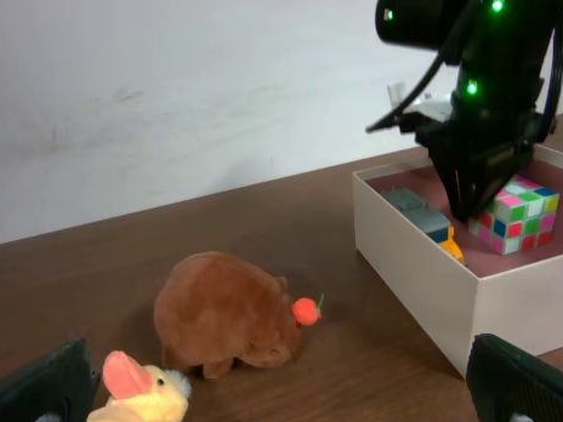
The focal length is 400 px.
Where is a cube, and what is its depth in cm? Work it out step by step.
Position in the image: (511, 227)
Endpoints: (492, 249), (551, 190)
Size in pixels = sqrt((551 - 492)**2 + (249 - 190)**2) = 83 px
Actual size ~ 7.9 cm
Depth = focal length * actual size / size in pixels = 400 * 7.9 / 83 = 38.1 cm
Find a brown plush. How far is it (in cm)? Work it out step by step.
Position in the image: (223, 303)
Endpoints: (155, 325), (290, 300)
Size in pixels = sqrt((290 - 155)**2 + (325 - 300)**2) = 137 px
Actual size ~ 10.4 cm
Depth = focal length * actual size / size in pixels = 400 * 10.4 / 137 = 30.4 cm
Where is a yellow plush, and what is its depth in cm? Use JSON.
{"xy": [144, 410], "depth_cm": 24.0}
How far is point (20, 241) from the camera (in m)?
0.563
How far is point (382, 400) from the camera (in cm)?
27.5
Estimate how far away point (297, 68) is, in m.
0.578
